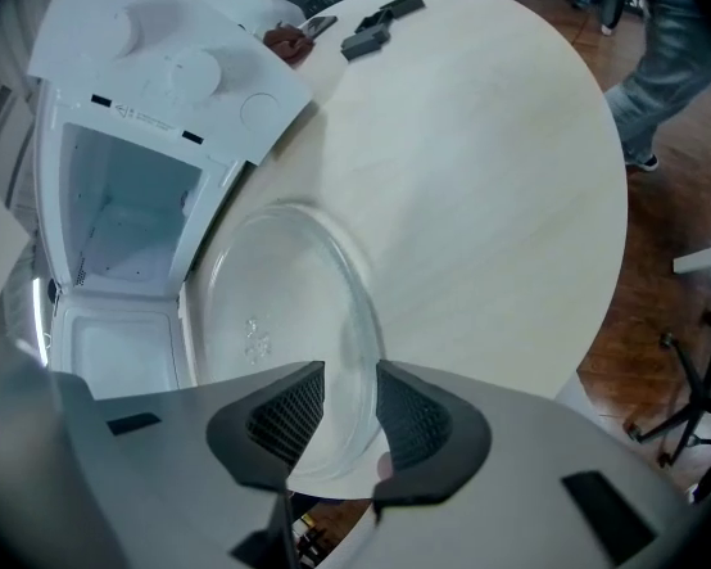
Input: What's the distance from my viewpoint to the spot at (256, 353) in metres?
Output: around 0.173 metres
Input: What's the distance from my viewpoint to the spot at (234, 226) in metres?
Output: around 0.219 metres
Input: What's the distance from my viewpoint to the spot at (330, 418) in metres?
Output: around 0.125 metres
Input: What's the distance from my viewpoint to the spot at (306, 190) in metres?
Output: around 0.150 metres
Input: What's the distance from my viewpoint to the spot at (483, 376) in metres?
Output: around 0.081 metres
